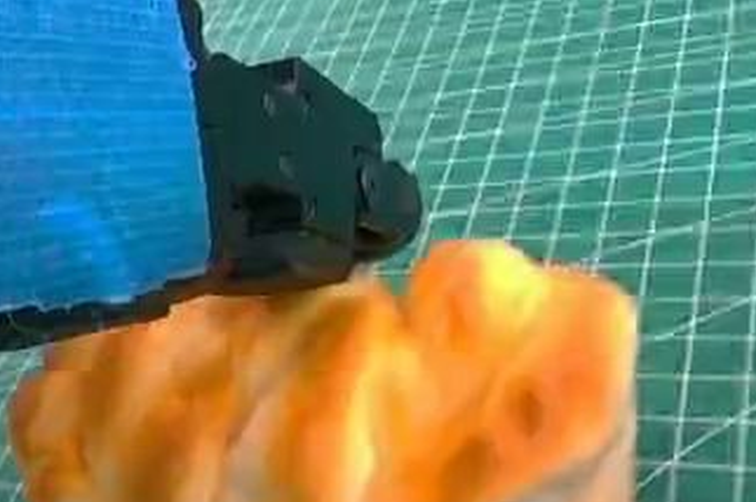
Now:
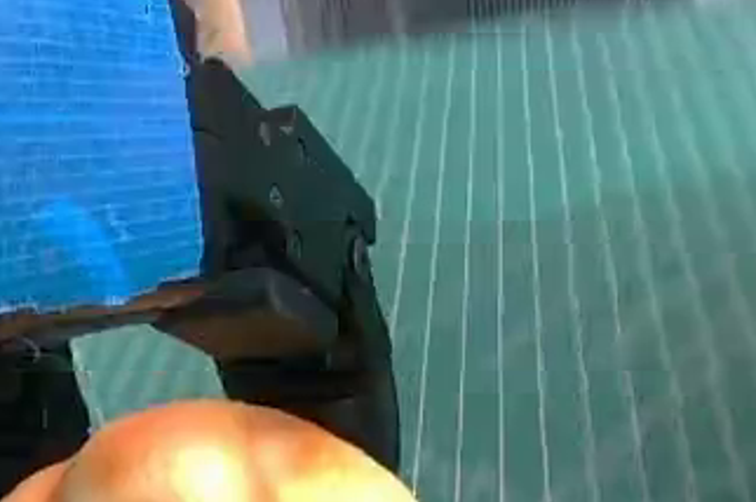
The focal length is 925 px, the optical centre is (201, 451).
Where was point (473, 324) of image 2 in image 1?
hidden
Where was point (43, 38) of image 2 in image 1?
moved
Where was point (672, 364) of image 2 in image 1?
out of view
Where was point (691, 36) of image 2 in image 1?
out of view
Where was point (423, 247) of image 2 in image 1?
hidden
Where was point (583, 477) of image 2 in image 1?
out of view
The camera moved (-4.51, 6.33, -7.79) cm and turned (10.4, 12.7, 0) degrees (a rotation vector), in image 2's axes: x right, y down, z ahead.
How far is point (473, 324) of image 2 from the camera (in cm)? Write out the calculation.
Same point in image 1: hidden, so can't triangulate
Depth ~ 25.1 cm
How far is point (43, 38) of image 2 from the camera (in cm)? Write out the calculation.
Same point in image 1: it moved, so can't triangulate
Depth ~ 7.3 cm
